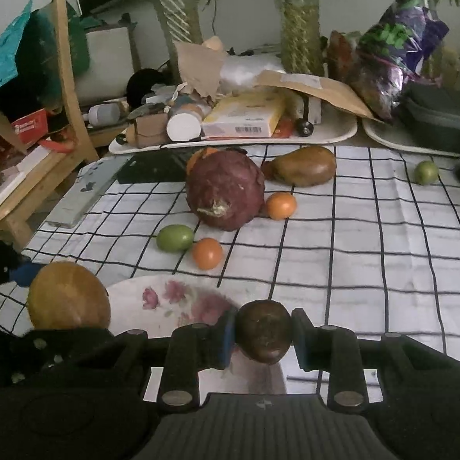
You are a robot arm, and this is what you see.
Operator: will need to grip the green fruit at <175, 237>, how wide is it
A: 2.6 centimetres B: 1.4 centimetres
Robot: A: 2.6 centimetres
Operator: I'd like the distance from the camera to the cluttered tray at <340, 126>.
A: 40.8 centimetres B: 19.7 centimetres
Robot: A: 40.8 centimetres
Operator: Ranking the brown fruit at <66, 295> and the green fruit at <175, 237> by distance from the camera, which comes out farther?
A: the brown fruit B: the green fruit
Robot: B: the green fruit
